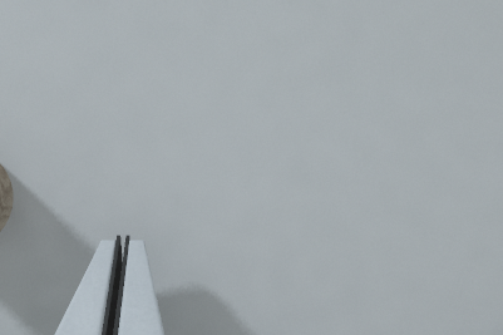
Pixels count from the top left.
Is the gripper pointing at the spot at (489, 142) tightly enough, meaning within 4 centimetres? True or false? false
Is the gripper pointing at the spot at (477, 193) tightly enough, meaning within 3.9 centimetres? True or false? false
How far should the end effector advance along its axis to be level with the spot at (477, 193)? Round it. About 1 centimetre.
